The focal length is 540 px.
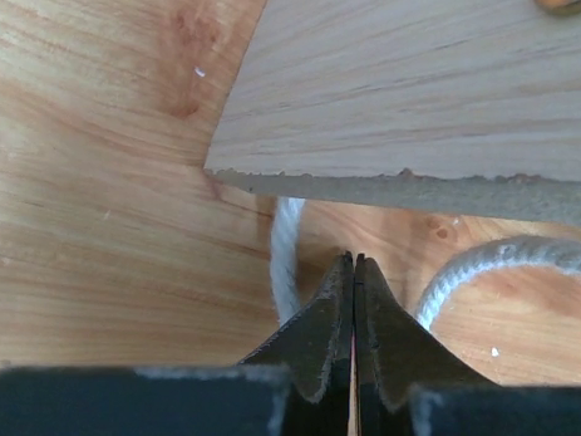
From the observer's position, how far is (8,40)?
0.115 metres

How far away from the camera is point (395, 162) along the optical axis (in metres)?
0.064

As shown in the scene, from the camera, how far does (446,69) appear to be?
2.44 inches

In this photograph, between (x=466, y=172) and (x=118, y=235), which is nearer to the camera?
(x=466, y=172)

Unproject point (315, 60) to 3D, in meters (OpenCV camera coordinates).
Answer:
(0.005, -0.028, 0.097)

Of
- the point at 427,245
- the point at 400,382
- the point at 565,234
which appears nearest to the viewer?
the point at 400,382

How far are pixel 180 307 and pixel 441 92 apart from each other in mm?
92

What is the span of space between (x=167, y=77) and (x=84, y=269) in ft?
0.153

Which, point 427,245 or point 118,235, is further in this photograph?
point 427,245

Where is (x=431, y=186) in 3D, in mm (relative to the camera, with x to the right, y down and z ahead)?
(16, -4, 60)

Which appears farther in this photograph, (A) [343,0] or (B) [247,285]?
(B) [247,285]

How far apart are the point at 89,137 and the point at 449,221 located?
0.108 m

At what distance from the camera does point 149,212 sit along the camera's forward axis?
5.09 inches

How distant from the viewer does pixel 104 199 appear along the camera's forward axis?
12.5 cm

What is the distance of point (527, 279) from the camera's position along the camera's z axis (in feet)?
0.621

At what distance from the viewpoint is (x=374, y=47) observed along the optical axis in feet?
0.261

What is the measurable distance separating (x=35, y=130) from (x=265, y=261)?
6.0 cm

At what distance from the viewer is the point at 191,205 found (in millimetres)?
133

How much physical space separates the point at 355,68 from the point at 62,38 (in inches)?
2.73

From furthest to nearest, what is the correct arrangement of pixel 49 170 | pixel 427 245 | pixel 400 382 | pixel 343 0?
pixel 427 245, pixel 49 170, pixel 343 0, pixel 400 382

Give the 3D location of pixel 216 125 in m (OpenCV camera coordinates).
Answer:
(-0.018, -0.023, 0.134)

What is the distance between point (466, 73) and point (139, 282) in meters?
0.094

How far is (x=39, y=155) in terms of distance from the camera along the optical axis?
11.9 centimetres
